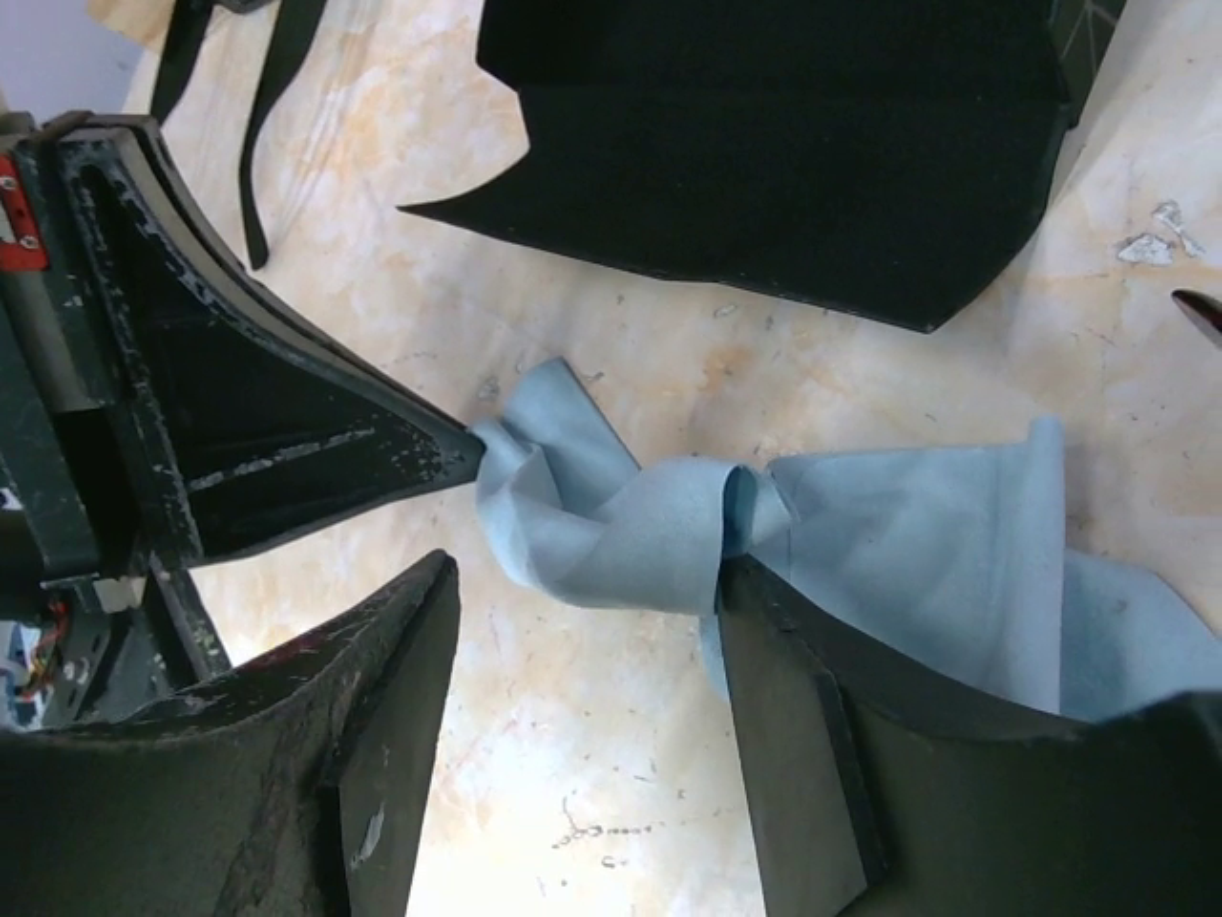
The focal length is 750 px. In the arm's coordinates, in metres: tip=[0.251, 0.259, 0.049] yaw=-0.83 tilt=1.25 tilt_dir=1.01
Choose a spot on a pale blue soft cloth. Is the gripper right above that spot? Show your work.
Pale blue soft cloth: at (930, 549)
Going straight down, the gripper lands at: (609, 569)
Offset right in the picture ≈ 0.057 m
Offset up in the picture ≈ 0.003 m
Picture right, in the arm's axes = (cos(yaw), sin(yaw)) = (cos(-0.83), sin(-0.83)) = (0.675, -0.738)
Picture up, in the arm's axes = (-sin(yaw), cos(yaw)) = (0.738, 0.675)
Move = offset right × picture right + offset up × picture up = 0.057 × (0.675, -0.738) + 0.003 × (0.738, 0.675) = (0.041, -0.040) m
Goal = tip + move = (0.251, 0.259) + (0.041, -0.040) = (0.292, 0.219) m
Distance to move = √(0.041² + (-0.040)²) = 0.057 m
Lined up (within 0.02 m)? 0.057 ≥ 0.02, so no
